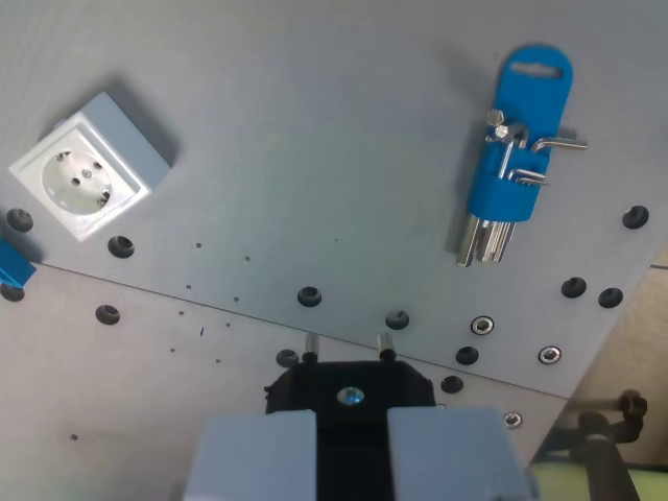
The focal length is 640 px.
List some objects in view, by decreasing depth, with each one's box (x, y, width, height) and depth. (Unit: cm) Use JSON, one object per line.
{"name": "blue plastic part", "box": [469, 46, 104, 176], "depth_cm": 40.3}
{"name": "blue hex key set", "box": [457, 46, 131, 220], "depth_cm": 39.9}
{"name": "white power socket", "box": [9, 93, 161, 148], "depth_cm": 39.3}

